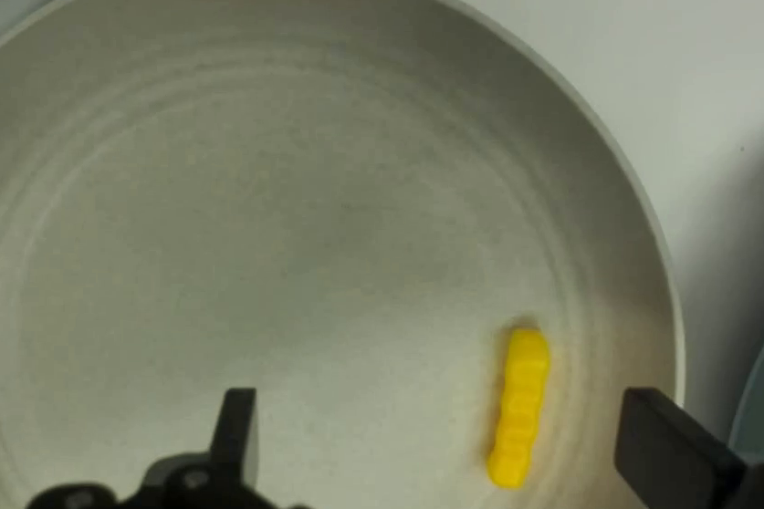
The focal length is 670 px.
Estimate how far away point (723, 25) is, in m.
0.200
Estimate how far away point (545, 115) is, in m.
0.187
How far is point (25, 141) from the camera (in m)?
0.216
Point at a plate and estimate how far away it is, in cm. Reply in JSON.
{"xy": [284, 223], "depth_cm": 22.1}
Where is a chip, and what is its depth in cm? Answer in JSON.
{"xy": [518, 408], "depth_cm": 21.8}
